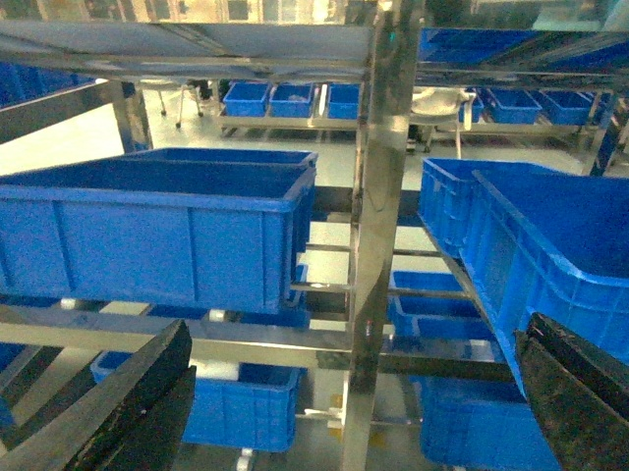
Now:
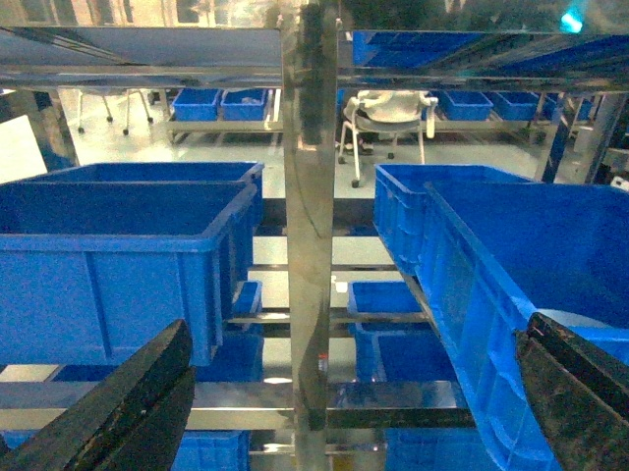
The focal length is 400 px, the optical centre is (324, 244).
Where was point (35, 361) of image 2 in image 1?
[134, 300]
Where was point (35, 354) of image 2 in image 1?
[137, 294]
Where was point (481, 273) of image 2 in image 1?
[523, 241]
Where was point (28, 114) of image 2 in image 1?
[113, 102]
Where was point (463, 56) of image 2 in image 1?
[517, 53]
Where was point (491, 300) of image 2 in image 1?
[532, 262]
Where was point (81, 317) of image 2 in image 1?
[177, 264]
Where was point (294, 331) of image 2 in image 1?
[359, 279]
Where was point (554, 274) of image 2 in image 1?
[594, 262]
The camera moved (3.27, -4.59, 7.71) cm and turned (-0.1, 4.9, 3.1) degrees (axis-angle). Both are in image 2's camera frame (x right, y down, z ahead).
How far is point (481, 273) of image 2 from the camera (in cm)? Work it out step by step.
Match in image 1: (523, 241)
Lens distortion: small
With the camera's turn undone = (523, 241) rotated by (0.1, -4.9, -3.1) degrees = (482, 231)
Shift in y = 231 − 273 = -42 px
Pixels from centre = 231 − 244 = -13 px
Depth = (focal length × move down − pixels from centre × move ahead) ÷ shift = (400 × (-4.59) − (-13) × 7.71) ÷ (-42) = (-1836 − (-100.23)) ÷ (-42) = -1735.77 ÷ (-42) = 41.3 cm
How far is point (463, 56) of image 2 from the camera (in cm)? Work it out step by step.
Match in image 1: (517, 53)
Lens distortion: small
With the camera's turn undone = (517, 53) rotated by (0.1, -4.9, -3.1) degrees = (466, 50)
Shift in y = 50 − 56 = -6 px, too small to triangulate
Estimated depth ≈ 50.7 cm
